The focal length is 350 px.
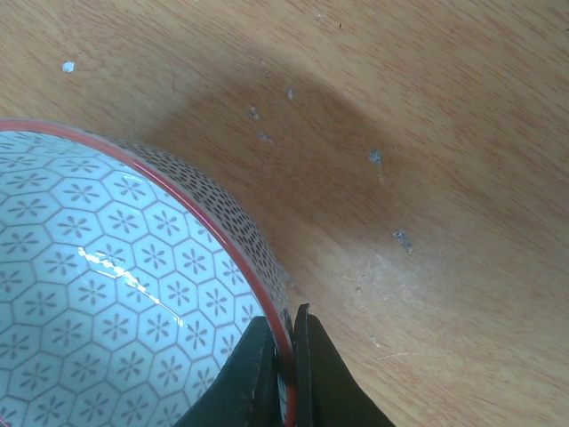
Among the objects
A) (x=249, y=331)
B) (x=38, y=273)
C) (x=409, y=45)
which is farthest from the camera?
(x=38, y=273)

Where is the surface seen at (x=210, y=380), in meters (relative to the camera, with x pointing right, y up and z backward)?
(-0.027, -0.063, -0.129)

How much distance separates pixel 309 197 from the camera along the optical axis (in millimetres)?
122

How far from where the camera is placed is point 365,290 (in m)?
0.128

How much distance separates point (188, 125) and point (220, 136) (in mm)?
12

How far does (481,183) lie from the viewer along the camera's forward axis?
107mm

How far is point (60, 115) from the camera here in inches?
5.33

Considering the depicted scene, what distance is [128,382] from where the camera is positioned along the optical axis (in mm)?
131

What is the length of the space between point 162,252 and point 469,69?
0.119 metres

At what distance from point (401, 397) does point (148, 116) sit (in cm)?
14.7

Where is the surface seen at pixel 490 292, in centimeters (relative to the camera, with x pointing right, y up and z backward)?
(7.1, -2.8, -11.7)

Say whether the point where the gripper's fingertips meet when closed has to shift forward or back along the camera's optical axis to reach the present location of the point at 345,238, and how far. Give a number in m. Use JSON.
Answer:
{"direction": "forward", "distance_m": 0.028}

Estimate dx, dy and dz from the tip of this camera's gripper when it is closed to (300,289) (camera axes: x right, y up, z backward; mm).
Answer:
(7, 4, -39)

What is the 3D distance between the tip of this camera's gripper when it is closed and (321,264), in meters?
0.039

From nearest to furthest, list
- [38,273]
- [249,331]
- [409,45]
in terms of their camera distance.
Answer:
1. [249,331]
2. [409,45]
3. [38,273]

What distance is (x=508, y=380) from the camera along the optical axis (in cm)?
12.7

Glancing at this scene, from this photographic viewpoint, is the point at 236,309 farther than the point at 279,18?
Yes

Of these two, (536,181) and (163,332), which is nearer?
(536,181)

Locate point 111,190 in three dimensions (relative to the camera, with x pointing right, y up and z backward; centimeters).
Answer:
(-5.9, 0.7, -12.0)

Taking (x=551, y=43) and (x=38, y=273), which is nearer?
(x=551, y=43)

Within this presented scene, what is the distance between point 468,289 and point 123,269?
128 mm

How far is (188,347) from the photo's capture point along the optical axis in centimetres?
13.5

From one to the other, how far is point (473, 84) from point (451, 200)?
0.035m

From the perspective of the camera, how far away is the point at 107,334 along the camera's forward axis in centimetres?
13.6

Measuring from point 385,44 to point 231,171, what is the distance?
2.51 inches

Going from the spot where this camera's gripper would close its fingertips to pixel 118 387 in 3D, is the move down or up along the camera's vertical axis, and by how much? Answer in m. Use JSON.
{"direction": "down", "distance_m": 0.033}

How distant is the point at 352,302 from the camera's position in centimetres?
13.1
